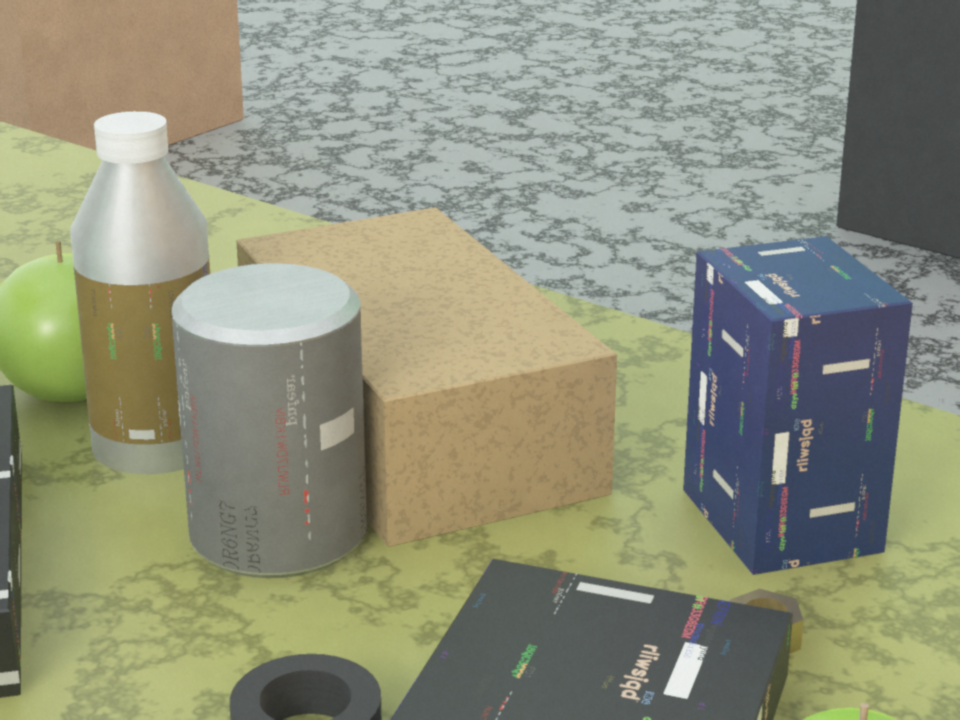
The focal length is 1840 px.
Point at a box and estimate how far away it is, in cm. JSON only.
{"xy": [460, 376], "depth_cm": 75.5}
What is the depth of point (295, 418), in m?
0.711
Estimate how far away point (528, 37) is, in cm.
418.2
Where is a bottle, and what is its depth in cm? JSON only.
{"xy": [134, 292], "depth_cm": 78.3}
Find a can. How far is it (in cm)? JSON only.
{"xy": [271, 418], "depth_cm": 70.8}
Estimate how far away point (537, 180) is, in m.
3.329
